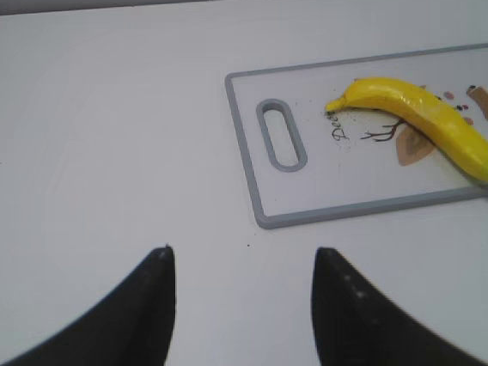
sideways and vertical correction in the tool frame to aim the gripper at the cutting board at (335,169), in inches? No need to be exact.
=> right by 4 inches, then down by 3 inches
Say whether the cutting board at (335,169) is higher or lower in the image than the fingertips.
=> higher
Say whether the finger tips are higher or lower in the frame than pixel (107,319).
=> higher
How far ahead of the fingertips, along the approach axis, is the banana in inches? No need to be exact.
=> roughly 14 inches
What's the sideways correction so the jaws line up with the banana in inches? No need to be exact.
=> right by 7 inches
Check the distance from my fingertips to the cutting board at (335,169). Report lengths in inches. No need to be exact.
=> roughly 13 inches
